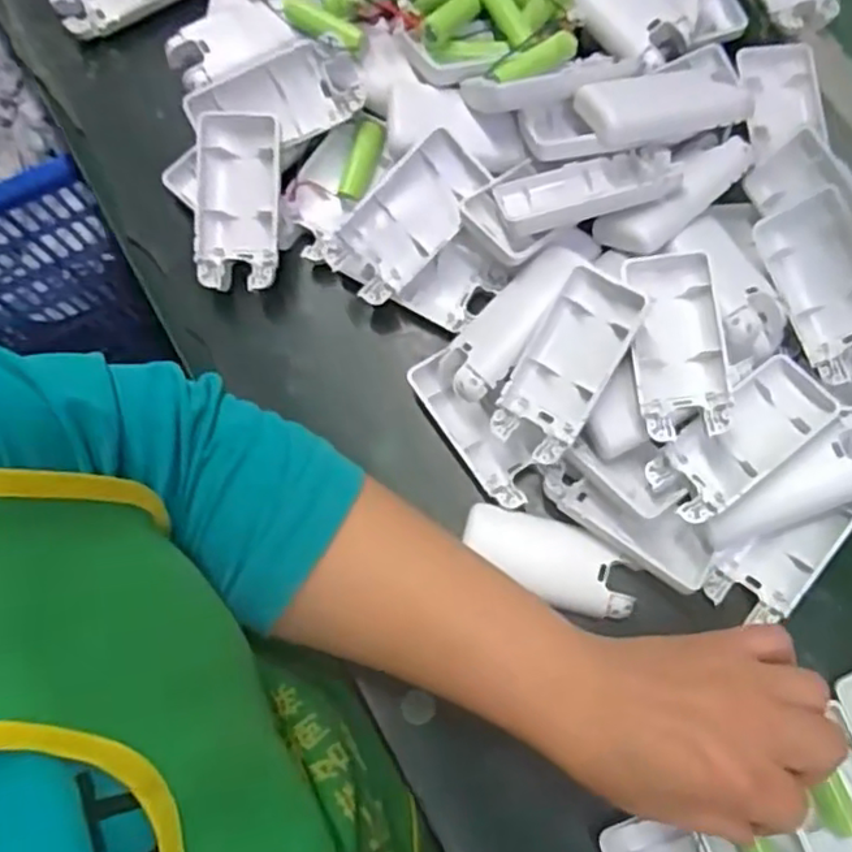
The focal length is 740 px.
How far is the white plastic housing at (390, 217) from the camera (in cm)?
39.9
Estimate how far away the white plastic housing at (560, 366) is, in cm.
36.8
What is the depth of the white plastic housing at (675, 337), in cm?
37.3
